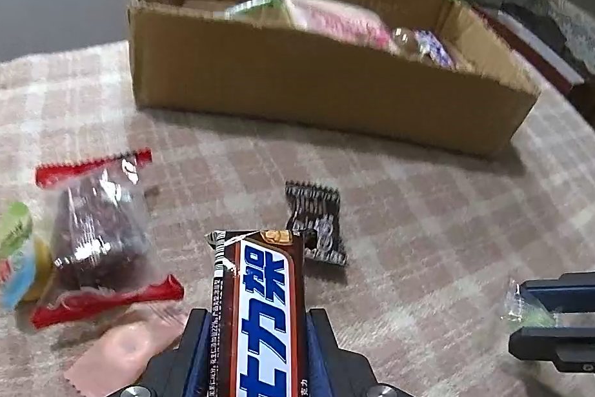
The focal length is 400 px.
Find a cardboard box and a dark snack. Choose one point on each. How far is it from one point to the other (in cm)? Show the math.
Cardboard box: pixel (199, 61), depth ≈ 19.0 cm
Dark snack: pixel (314, 204), depth ≈ 18.5 cm
Offset across the image ≈ 9.2 cm
Depth offset = 19.0 - 18.5 = 0.5 cm
Straight-line distance = √(offset across the image² + depth offset²) = √(9.2² + 0.5²) = 9.2 cm
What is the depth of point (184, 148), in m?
0.20
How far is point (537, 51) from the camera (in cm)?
65.1
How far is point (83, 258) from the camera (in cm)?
12.6
